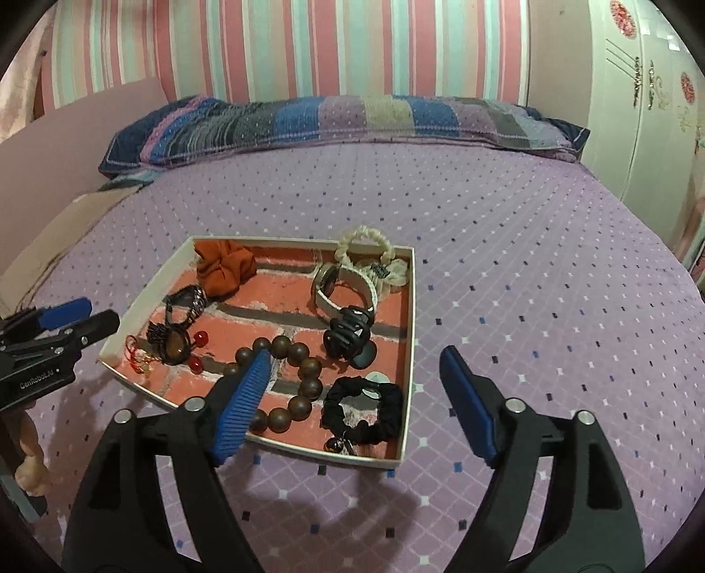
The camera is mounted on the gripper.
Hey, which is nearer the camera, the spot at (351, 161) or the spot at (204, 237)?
the spot at (204, 237)
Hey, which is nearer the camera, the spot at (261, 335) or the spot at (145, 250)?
the spot at (261, 335)
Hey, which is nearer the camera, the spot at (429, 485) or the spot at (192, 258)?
the spot at (429, 485)
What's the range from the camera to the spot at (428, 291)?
~31.1 cm
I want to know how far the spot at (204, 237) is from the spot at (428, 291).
~32.4 cm
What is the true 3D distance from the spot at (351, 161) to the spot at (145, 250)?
~54.0 cm
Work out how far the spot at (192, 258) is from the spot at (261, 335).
~20.7 cm
